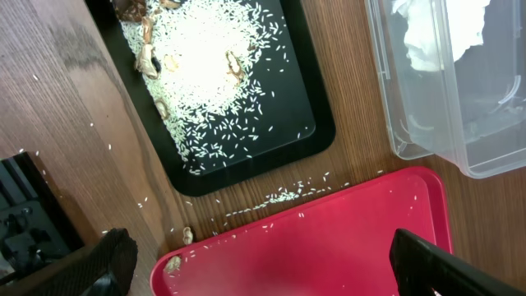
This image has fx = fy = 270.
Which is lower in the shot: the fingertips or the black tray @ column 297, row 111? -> the fingertips
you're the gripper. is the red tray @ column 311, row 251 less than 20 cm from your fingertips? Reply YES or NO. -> NO
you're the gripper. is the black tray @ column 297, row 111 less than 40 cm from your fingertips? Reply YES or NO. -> YES
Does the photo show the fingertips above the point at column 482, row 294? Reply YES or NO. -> YES
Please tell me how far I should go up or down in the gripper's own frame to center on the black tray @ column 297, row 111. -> down: 2.8 cm
